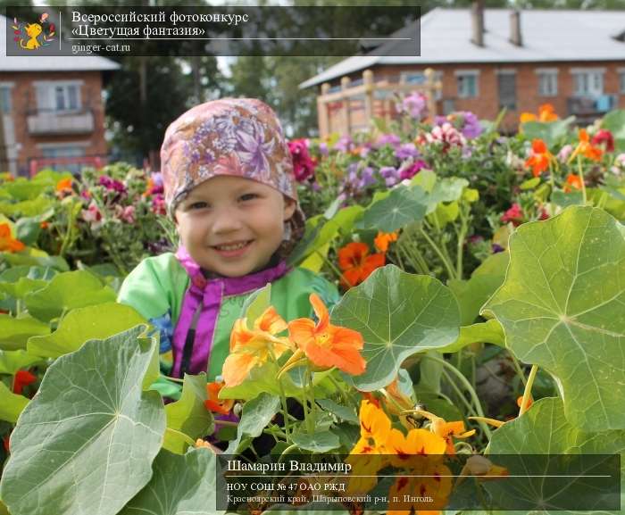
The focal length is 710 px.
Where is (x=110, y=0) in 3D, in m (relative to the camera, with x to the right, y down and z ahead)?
(-1.23, -1.56, 4.33)

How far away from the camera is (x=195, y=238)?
1366mm

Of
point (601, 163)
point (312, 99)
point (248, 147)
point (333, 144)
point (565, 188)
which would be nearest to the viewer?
point (248, 147)

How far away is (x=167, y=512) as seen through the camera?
58 centimetres

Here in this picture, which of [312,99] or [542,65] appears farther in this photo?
[312,99]

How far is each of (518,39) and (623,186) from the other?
2625 centimetres

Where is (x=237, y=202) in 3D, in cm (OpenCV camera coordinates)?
(-14, -11, 138)

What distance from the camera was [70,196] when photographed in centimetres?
243

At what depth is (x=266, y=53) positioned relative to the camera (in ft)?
7.44

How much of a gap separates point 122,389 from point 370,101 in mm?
9320

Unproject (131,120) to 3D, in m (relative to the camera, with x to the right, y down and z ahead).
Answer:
(-7.82, -5.95, 30.83)

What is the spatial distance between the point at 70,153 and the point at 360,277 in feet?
78.4

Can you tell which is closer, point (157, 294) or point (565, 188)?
point (157, 294)

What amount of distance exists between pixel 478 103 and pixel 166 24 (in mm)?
23908

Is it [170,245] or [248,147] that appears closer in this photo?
[248,147]

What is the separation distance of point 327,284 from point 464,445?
2.90 feet

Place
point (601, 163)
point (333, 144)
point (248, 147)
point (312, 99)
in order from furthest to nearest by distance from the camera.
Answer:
point (312, 99), point (333, 144), point (601, 163), point (248, 147)

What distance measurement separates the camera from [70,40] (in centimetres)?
196

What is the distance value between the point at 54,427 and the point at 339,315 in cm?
28

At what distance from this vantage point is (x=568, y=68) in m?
25.9

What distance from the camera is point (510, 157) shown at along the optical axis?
7.52ft

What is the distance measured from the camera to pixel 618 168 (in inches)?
85.0

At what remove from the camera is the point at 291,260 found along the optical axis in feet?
5.07
